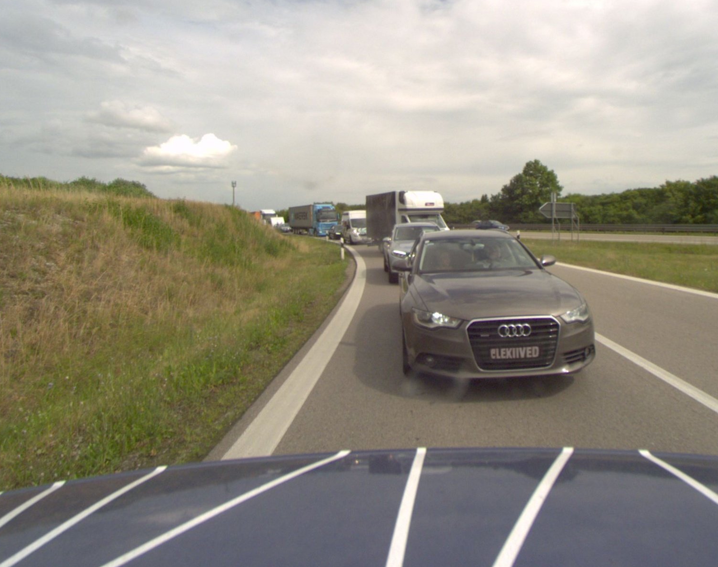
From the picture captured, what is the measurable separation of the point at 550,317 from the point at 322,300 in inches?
278

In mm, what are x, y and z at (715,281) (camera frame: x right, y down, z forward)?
(9175, 14, 9945)

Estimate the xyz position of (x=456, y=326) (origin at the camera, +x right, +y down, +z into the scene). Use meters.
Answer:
(0.87, 0.36, 3.76)

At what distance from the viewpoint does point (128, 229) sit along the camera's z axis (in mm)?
13831

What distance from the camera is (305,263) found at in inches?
813

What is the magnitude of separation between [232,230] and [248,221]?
7931 millimetres

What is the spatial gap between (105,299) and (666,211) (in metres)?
60.0

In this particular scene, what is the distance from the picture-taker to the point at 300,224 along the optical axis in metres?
62.0

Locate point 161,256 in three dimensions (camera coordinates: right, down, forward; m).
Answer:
(-5.32, -0.84, 12.99)

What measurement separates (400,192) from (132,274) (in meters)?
12.6

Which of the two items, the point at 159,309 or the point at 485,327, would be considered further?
the point at 159,309

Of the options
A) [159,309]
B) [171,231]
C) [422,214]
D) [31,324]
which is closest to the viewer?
[31,324]

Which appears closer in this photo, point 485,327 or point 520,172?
point 485,327

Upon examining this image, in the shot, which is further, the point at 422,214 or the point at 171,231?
the point at 422,214

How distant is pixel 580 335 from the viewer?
374cm

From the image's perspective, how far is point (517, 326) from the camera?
3.58m

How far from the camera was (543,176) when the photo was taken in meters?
69.9

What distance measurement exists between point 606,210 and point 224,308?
6082 centimetres

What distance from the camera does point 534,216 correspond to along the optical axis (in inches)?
2738

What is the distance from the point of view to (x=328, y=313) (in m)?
9.00

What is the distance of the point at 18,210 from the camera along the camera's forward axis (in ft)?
36.4

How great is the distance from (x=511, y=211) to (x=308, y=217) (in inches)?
1519

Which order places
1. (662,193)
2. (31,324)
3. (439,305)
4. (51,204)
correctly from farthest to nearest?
(662,193) > (51,204) > (31,324) > (439,305)
